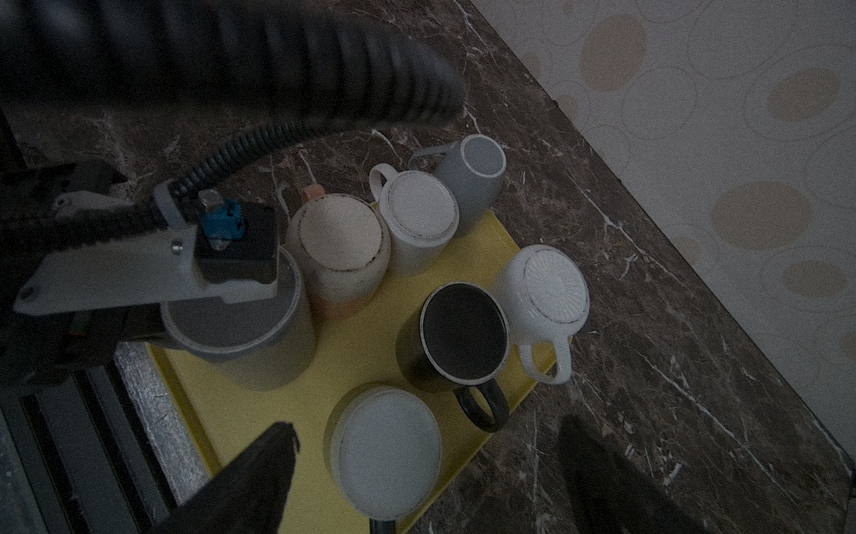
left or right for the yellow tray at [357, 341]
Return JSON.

{"estimate": "left"}

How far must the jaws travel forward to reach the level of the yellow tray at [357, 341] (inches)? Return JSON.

{"estimate_in": 7.1}

